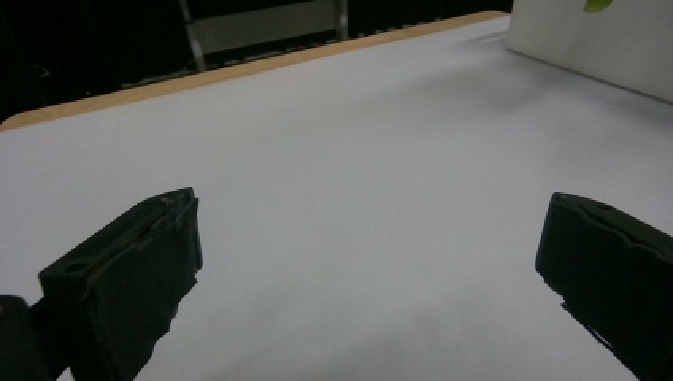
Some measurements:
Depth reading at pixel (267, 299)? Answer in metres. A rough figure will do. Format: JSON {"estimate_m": 0.18}
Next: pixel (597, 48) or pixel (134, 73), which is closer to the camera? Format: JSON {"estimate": "pixel (597, 48)"}
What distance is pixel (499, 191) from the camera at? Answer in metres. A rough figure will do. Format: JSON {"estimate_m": 0.24}
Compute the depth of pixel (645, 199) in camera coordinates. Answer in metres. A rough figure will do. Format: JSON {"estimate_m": 0.23}
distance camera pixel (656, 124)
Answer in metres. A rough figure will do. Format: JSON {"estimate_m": 0.30}
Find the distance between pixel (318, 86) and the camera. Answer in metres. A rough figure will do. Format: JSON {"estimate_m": 0.38}
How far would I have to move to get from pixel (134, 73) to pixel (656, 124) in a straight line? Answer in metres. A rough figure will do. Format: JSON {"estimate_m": 2.00}
